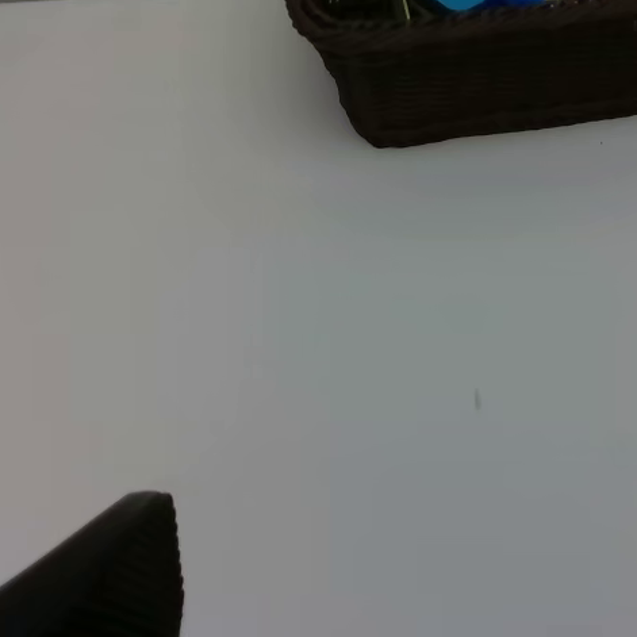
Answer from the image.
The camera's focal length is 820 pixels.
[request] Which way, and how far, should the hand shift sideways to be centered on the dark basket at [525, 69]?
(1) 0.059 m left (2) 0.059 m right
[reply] (2) 0.059 m right
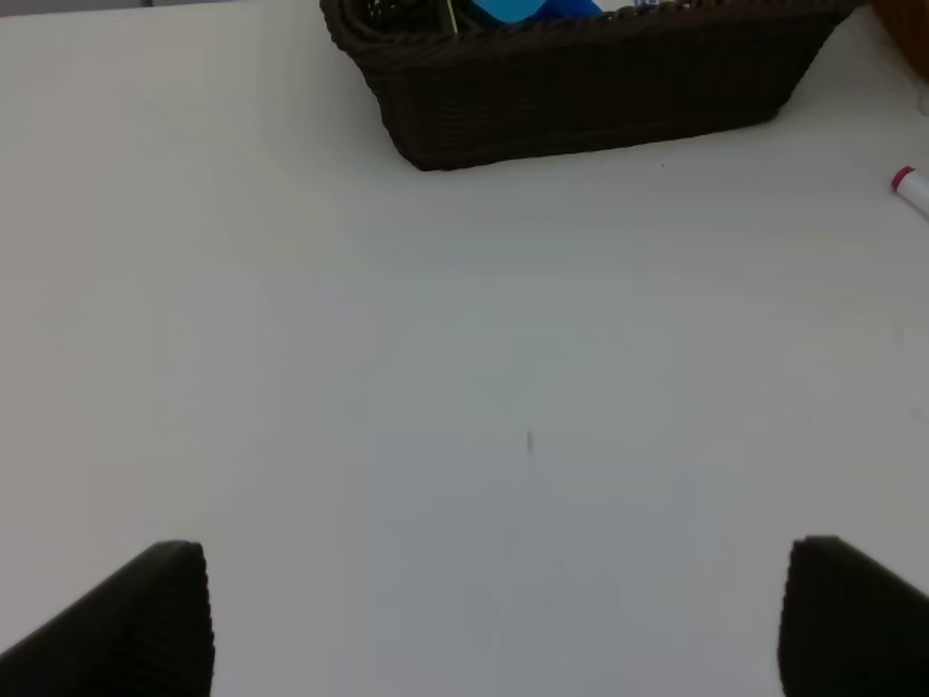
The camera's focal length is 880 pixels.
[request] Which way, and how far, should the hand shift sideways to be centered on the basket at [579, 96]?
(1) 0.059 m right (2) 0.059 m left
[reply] (1) 0.059 m right
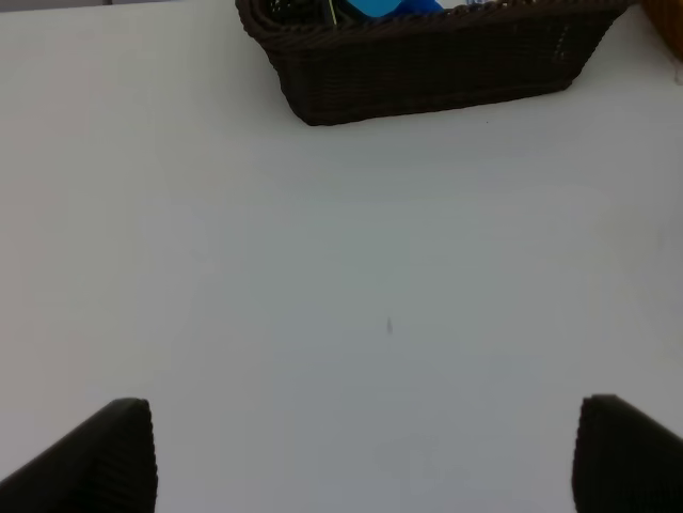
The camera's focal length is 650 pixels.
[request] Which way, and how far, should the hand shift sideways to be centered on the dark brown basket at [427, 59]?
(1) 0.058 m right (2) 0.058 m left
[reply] (1) 0.058 m right
